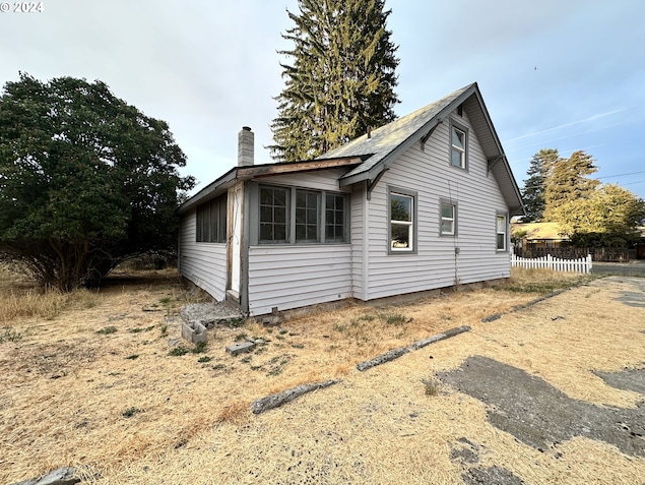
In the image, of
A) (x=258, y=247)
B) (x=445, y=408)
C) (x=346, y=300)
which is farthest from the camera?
(x=346, y=300)

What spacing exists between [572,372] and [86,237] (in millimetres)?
11363

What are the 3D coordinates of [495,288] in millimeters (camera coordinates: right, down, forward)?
(6490, 1724, 9843)

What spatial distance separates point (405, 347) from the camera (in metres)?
3.89

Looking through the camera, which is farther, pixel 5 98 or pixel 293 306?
pixel 5 98

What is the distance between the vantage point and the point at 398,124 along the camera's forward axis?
30.7 feet

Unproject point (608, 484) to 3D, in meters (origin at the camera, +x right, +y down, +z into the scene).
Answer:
(1.84, 1.55, 1.67)

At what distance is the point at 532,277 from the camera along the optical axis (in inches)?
499

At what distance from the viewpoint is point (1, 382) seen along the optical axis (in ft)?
9.85

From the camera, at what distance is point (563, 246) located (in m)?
27.6

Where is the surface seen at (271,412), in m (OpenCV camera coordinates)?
(-0.47, 1.57, 2.42)

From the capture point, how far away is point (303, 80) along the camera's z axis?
66.8 ft

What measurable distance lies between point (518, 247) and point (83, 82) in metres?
35.7

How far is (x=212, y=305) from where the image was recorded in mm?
5942

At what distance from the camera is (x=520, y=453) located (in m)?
1.93

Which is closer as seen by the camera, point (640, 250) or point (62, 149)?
point (62, 149)

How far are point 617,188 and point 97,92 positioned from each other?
130ft

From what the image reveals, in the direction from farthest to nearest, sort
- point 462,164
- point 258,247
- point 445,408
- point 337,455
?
point 462,164 > point 258,247 > point 445,408 > point 337,455

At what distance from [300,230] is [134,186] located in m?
8.35

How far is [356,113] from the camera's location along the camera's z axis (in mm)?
18800

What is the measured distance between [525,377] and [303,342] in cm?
302

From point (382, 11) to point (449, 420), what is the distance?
82.3 feet
